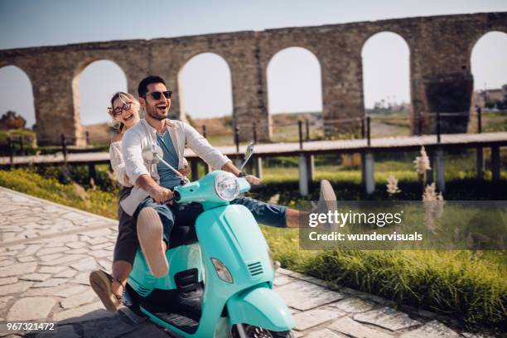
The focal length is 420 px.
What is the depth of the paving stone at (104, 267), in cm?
412.1
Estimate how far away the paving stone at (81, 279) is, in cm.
378.9
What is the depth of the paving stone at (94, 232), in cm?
531.6
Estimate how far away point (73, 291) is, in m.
3.51
